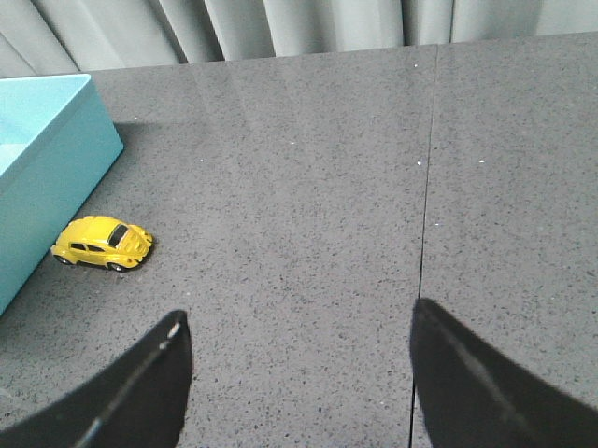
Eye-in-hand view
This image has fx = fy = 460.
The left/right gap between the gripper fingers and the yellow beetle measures 177mm to the left.
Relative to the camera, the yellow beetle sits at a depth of 439mm.
